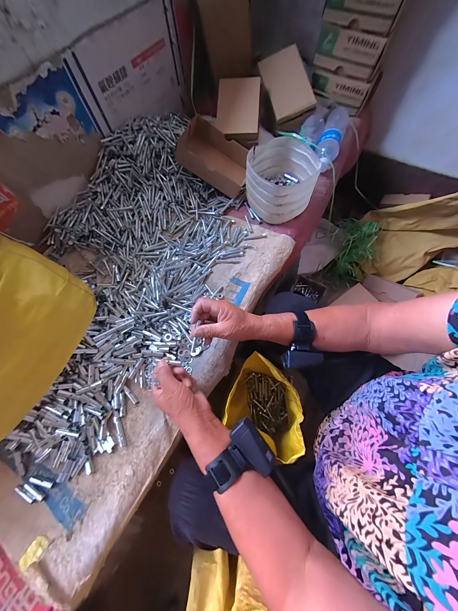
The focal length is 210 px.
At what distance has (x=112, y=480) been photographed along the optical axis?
36.1cm

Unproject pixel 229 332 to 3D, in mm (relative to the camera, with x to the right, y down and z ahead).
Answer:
(0, 44, 344)

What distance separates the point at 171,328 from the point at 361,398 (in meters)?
0.377

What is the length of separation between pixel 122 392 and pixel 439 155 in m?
1.290

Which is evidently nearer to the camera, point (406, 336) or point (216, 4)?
point (406, 336)

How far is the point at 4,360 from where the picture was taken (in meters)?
0.307

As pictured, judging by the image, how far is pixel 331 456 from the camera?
350 millimetres

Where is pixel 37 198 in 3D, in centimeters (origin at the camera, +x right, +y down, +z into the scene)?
(-45.0, -25.3, 48.8)

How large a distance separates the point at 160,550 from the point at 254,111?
1577 mm

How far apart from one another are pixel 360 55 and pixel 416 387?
2.915ft

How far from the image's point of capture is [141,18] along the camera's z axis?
51.8 centimetres

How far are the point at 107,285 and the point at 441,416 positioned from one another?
1.996 ft

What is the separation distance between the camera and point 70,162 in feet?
1.677

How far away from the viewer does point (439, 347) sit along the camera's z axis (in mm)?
263

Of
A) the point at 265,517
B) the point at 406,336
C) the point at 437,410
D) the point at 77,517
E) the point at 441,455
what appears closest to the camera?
the point at 441,455

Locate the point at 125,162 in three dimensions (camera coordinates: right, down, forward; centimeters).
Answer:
(-28.4, -39.0, 56.6)

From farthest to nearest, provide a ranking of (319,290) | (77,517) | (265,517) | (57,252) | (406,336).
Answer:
(319,290)
(57,252)
(77,517)
(406,336)
(265,517)

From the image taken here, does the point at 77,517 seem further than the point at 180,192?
No

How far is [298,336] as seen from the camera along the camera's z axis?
0.362 meters

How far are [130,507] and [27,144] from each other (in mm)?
729

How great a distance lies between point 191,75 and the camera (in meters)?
0.660

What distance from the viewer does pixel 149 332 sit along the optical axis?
17.11 inches

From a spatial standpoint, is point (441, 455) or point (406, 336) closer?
point (441, 455)
